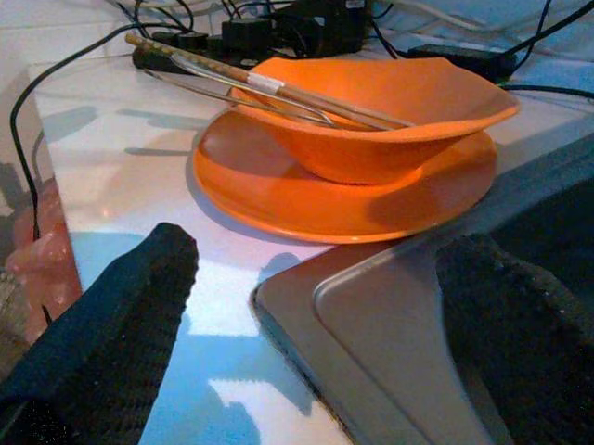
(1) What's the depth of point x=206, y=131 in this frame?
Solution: Around 30.9 cm.
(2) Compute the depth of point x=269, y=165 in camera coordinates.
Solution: 27.7 cm.
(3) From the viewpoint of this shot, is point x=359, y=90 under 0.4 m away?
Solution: Yes.
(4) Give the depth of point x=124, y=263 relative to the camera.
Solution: I'd say 7.5 cm.
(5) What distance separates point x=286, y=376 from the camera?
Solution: Roughly 14.6 cm from the viewpoint.
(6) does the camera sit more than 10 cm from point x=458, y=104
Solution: Yes.
